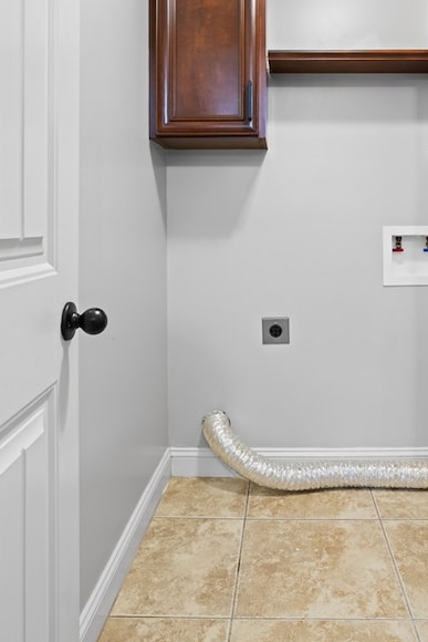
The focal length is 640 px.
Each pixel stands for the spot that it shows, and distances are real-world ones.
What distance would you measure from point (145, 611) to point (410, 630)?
725 millimetres

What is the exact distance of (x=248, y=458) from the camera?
103 inches

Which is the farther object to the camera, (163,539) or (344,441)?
(344,441)

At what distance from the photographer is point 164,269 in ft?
8.91

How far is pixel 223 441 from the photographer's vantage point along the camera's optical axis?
2.65m

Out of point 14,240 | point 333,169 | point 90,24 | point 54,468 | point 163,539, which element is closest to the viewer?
point 14,240

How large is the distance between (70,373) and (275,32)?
2.06m

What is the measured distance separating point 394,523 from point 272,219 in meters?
1.30

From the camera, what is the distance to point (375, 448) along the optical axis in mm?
2766

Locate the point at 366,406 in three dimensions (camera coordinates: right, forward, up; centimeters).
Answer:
(67, 276, -37)

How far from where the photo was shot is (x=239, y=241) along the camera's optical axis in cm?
273

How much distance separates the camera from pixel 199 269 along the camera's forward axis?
2.76m

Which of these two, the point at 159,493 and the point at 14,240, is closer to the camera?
the point at 14,240

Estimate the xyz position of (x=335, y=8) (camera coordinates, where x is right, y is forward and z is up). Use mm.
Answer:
(506, 2594, 1301)

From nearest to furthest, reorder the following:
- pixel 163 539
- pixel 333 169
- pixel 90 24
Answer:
pixel 90 24 < pixel 163 539 < pixel 333 169

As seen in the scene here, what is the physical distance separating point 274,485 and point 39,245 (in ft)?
6.09

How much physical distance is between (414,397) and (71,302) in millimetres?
2020

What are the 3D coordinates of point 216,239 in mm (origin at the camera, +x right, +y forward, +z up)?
(12, 2736, 349)

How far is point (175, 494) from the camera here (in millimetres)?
2652

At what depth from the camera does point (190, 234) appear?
274 cm

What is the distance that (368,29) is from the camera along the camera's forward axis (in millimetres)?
2592

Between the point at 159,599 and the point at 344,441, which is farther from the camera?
the point at 344,441

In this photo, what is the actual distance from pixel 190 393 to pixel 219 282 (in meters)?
0.50
